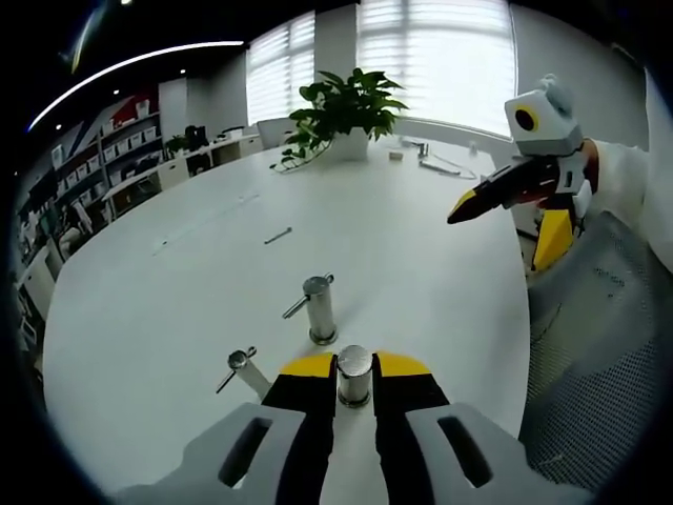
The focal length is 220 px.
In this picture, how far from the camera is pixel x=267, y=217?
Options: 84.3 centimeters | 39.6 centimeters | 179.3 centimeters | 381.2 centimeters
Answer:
39.6 centimeters
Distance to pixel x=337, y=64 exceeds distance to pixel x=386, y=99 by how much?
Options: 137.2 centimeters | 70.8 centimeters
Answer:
137.2 centimeters
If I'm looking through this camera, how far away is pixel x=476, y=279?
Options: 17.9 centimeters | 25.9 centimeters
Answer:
25.9 centimeters
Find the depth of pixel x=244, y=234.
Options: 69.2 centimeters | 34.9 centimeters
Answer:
34.9 centimeters
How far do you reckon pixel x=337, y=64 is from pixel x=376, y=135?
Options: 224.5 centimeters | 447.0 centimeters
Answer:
224.5 centimeters
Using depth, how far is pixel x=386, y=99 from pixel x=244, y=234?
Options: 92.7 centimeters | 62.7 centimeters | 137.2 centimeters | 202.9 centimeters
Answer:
62.7 centimeters
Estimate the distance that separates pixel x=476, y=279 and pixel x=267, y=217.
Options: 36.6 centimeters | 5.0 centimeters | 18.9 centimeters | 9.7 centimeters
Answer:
36.6 centimeters
